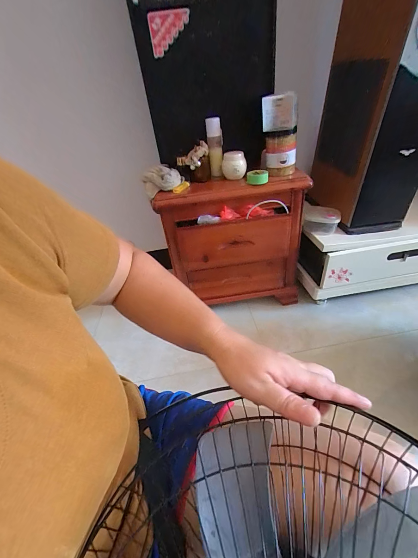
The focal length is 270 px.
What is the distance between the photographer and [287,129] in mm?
705

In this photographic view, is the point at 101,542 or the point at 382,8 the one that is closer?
the point at 101,542

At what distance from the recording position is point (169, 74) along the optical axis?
725 mm

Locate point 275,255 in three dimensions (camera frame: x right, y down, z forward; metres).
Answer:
(0.207, -0.074, 0.826)

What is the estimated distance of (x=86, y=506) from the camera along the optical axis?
174mm

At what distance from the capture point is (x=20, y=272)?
18.7 cm

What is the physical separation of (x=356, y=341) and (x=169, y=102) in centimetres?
95.6

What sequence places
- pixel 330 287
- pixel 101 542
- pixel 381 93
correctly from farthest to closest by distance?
pixel 330 287, pixel 381 93, pixel 101 542

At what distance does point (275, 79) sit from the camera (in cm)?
86.8

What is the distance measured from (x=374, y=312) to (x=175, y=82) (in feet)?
3.230

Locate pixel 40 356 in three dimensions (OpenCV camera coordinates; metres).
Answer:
(-0.111, 0.051, 0.175)

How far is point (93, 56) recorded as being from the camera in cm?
77.2

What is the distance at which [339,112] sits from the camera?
32.85 inches

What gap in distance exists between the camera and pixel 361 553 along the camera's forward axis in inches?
8.46

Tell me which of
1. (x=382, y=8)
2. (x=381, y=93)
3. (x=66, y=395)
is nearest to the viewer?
(x=66, y=395)

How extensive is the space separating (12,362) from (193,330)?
0.535 ft

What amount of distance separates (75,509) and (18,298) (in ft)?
0.457

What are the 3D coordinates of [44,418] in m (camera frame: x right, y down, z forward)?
(-0.103, 0.087, 0.166)

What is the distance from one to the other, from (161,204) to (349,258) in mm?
610

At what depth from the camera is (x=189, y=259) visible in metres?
0.824

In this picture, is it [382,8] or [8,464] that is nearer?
[8,464]

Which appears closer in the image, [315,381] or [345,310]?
[315,381]

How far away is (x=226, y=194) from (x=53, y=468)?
0.713 metres
